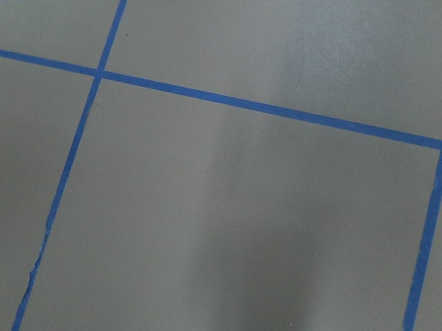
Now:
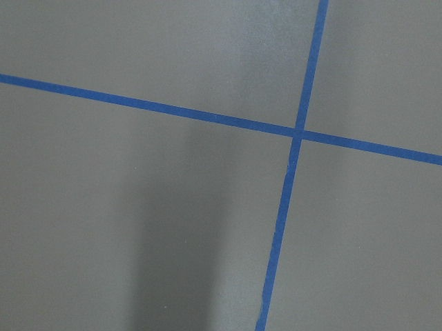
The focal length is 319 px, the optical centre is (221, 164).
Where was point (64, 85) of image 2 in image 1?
[195, 88]
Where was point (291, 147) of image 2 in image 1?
[437, 161]
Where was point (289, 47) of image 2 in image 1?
[434, 55]
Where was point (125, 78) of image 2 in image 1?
[256, 83]
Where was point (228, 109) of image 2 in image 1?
[366, 117]
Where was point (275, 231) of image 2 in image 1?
[418, 252]
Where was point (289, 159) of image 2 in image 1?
[434, 174]
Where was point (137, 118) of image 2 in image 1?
[266, 123]
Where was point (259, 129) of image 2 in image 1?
[400, 140]
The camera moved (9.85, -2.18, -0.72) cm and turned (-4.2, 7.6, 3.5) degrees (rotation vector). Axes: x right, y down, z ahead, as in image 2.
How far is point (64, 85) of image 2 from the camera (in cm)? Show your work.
Same point in image 1: (195, 88)
Lens distortion: small
Without the rotation = (195, 88) rotated by (4.2, -7.6, -3.5) degrees = (145, 64)
Disparity in x = 145 - 64 = 81 px
Pixels from centre = 145 - 221 = -76 px
Depth = (focal length * move right - pixels from centre * move ahead) / disparity = (319 * 9.85 - (-76) * (-0.72)) / 81 = (3142.15 - 54.72) / 81 = 3087.43 / 81 = 38.1 cm
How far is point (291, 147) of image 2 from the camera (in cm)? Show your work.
Same point in image 1: (437, 161)
Lens distortion: small
Without the rotation = (437, 161) rotated by (4.2, -7.6, -3.5) degrees = (380, 128)
Disparity in x = 380 - 291 = 89 px
Pixels from centre = 380 - 221 = 159 px
Depth = (focal length * move right - pixels from centre * move ahead) / disparity = (319 * 9.85 - 159 * (-0.72)) / 89 = (3142.15 - (-114.48)) / 89 = 3256.63 / 89 = 36.6 cm
